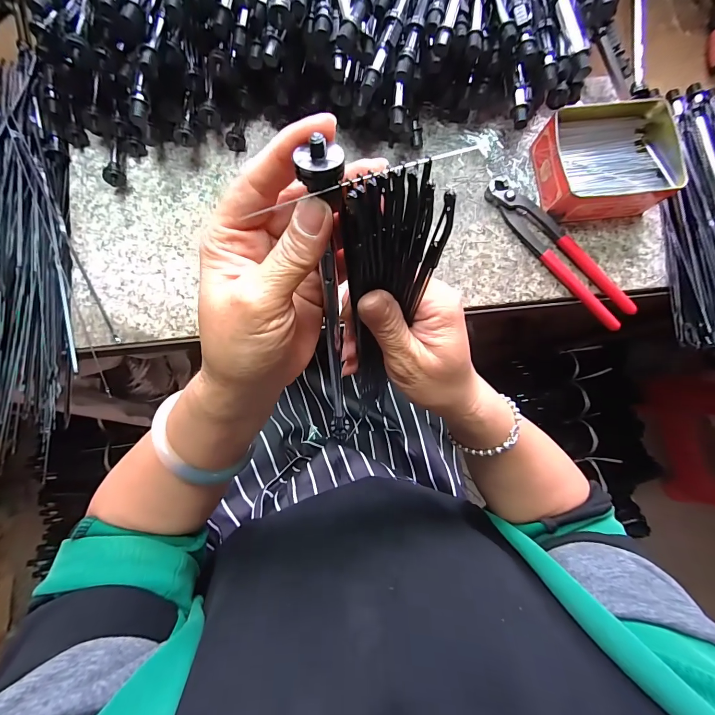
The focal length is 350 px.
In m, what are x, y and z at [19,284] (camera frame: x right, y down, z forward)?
(-0.335, -0.073, 0.345)

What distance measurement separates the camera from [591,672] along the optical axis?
0.186 meters

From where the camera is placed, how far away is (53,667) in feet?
0.559

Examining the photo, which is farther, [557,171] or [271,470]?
[271,470]

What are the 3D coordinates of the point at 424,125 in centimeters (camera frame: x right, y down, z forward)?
(7.5, -26.0, 38.9)

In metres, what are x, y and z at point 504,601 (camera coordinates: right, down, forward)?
(0.093, 0.155, 0.221)

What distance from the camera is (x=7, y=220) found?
343mm

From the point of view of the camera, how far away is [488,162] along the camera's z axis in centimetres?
38.4

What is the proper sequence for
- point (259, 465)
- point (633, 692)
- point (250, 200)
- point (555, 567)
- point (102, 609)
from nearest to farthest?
point (250, 200) → point (633, 692) → point (102, 609) → point (555, 567) → point (259, 465)

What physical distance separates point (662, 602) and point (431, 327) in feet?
0.758

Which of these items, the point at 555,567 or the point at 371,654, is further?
the point at 555,567

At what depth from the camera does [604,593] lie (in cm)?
22.7

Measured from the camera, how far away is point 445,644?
0.199 m

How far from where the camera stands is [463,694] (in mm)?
177

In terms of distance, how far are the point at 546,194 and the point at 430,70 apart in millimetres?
168

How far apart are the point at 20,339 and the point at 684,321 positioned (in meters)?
0.676

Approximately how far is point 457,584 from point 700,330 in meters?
0.352

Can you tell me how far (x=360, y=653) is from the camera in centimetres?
19.0

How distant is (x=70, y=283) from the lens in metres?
0.354

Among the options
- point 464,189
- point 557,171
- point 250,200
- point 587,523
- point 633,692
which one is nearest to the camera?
point 250,200

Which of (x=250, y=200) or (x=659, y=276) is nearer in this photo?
(x=250, y=200)

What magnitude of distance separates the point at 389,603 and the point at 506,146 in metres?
0.449

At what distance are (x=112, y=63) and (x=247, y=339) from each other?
0.346m
